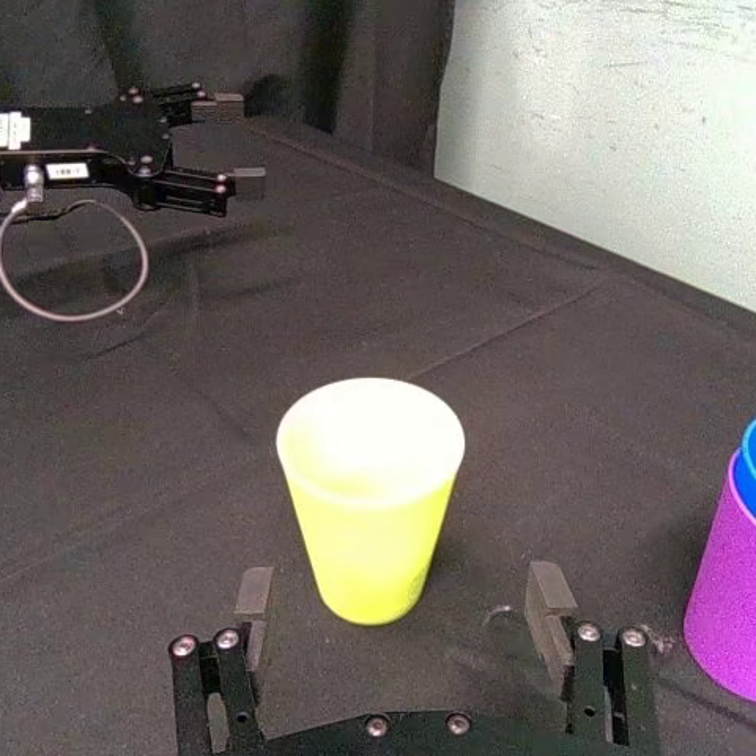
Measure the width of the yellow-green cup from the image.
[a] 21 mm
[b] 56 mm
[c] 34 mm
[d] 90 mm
b
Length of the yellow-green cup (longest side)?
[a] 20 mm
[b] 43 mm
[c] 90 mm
c
